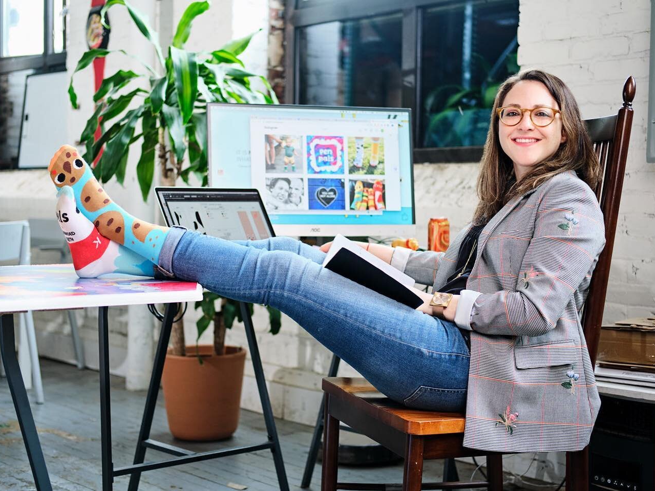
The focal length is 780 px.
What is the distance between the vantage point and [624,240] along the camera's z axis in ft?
7.53

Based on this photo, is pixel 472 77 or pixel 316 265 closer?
pixel 316 265

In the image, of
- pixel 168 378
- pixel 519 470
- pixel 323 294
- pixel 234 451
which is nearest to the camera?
pixel 323 294

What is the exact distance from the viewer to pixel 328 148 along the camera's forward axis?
94.2 inches

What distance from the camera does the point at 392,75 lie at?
10.6ft

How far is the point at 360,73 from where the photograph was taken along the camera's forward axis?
11.0 ft

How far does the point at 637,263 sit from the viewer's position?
2265 mm

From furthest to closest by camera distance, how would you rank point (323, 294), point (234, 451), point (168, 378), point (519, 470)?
point (168, 378) > point (519, 470) > point (234, 451) > point (323, 294)

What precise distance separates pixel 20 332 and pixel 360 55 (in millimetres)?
1966

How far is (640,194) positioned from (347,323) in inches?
47.1

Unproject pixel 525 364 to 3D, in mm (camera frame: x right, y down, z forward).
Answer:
(377, 227, 1491)

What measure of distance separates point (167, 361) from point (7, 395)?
1019 mm

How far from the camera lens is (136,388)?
3.77m

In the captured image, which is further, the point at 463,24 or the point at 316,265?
the point at 463,24

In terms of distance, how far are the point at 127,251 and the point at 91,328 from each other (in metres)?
2.94

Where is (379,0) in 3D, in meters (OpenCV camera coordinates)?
(0.21, -1.01, 3.23)

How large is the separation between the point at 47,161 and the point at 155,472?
3107 mm

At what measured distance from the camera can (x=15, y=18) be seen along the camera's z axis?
531 centimetres

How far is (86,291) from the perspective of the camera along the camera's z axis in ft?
4.43

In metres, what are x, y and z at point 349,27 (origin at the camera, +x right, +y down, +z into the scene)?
(0.10, -0.94, 3.38)

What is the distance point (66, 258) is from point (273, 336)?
1.49 m

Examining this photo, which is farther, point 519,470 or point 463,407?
point 519,470

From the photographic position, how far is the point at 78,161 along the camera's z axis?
1606 mm
